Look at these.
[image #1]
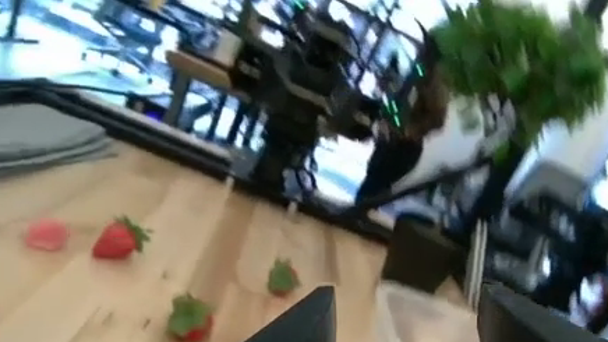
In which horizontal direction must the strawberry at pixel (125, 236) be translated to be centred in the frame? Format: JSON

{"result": "right"}

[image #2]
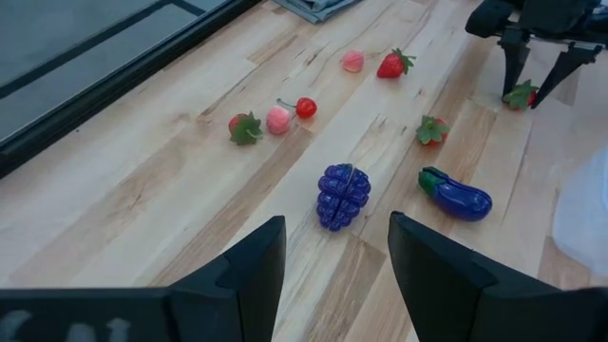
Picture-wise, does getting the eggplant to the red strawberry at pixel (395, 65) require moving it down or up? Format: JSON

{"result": "up"}

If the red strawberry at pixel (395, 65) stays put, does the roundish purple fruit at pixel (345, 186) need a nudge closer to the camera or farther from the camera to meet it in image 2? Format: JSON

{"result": "farther"}

